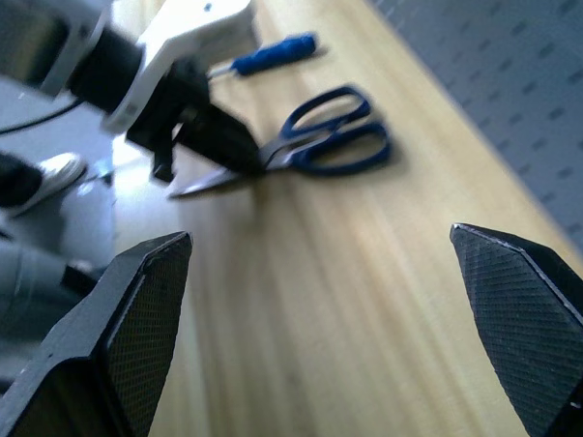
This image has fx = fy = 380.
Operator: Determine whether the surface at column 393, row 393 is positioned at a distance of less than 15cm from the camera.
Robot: No
